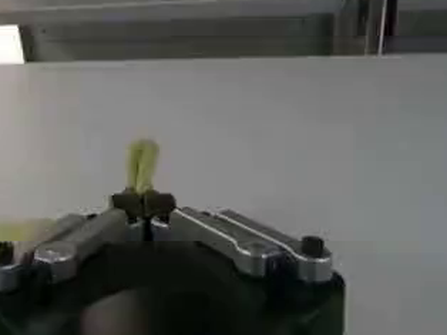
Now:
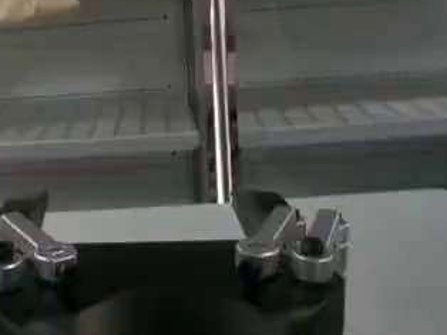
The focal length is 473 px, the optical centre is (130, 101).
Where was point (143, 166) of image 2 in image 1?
[269, 33]
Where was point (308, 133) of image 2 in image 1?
out of view
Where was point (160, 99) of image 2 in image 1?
out of view
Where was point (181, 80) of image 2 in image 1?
out of view
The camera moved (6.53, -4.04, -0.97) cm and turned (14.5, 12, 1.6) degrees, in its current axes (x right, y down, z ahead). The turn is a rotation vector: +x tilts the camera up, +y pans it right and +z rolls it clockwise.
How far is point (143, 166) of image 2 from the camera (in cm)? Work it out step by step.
In image 1: (269, 33)
Lens distortion: small
With the camera's turn undone = (269, 33) rotated by (-14.5, -12, -1.6) degrees = (165, 152)
Parallax in x = 165 - 143 = 22 px
Pixels from centre = 165 - 130 = 35 px
Depth = (focal length * move right - pixels from centre * move ahead) / parallax = (473 * 6.53 - 35 * (-0.97)) / 22 = (3088.69 - (-33.95)) / 22 = 3122.64 / 22 = 141.9 cm
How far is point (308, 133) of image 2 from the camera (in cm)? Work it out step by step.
In image 1: out of view, so can't triangulate
Depth by eye: about 98.7 cm
